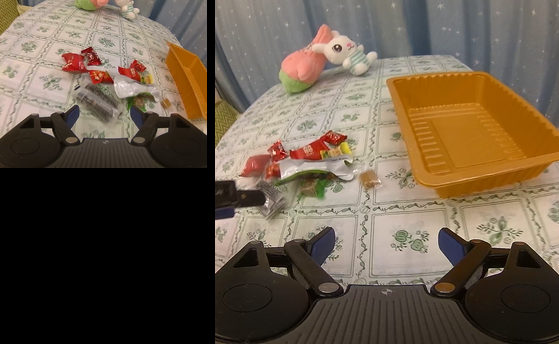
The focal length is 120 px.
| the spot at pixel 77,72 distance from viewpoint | 21.3 centimeters |
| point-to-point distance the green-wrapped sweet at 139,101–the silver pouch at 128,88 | 3.4 centimeters |
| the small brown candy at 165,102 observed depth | 23.5 centimeters |
